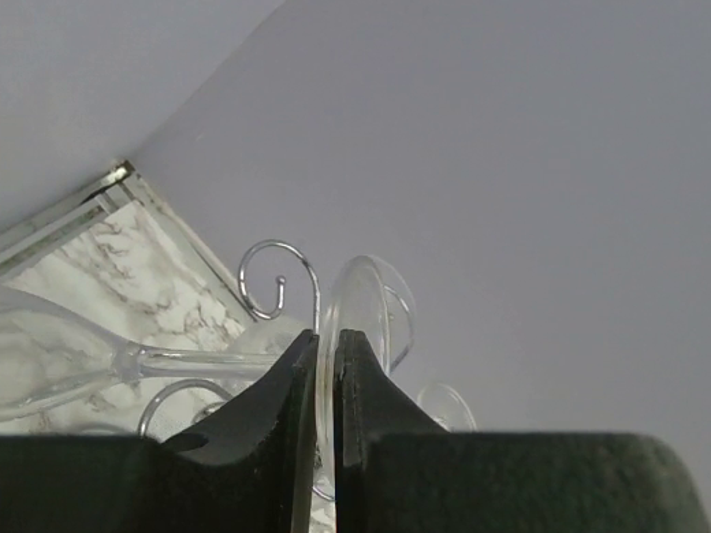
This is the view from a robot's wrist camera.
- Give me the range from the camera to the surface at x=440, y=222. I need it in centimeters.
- Approximately 57.9 cm.
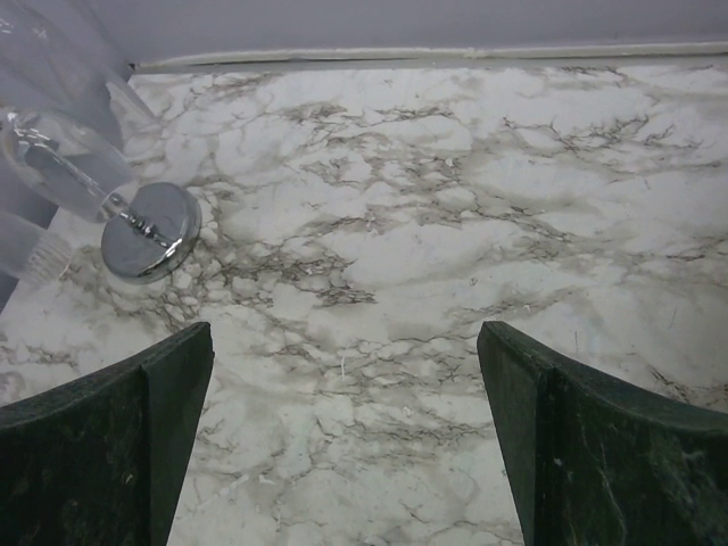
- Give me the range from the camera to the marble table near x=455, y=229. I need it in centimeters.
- Approximately 48.3 cm.
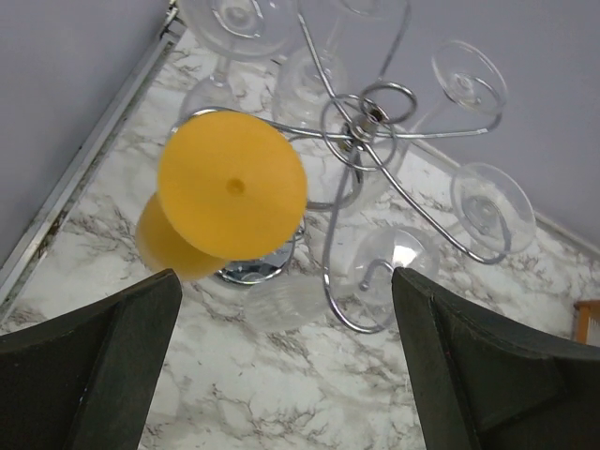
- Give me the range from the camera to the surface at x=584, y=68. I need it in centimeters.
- Approximately 49.2 cm.
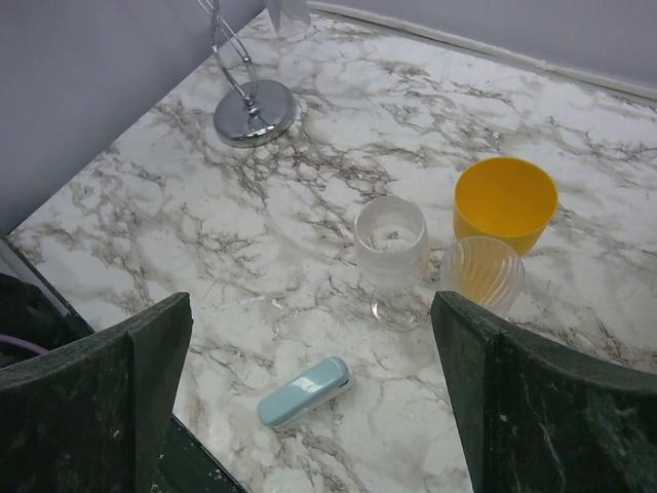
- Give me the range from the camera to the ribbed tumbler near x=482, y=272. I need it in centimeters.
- Approximately 29.4 cm.
